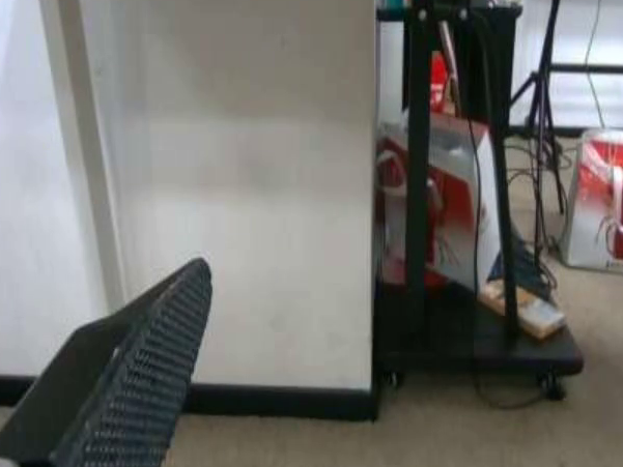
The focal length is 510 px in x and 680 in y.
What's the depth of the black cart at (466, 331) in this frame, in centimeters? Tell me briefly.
Depth: 101.9 cm.

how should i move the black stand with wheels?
roll it slowly, minding the cables

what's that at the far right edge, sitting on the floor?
it's a red and white box with a picture printed on it.

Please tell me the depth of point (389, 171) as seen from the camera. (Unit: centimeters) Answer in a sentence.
The camera is 101.6 cm from point (389, 171).

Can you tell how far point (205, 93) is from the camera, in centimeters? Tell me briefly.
Somewhere near 82.5 cm.

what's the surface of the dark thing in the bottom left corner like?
it has a ridged, grid-like texture along its side.

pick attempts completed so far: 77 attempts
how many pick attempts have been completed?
77 attempts have been completed so far.

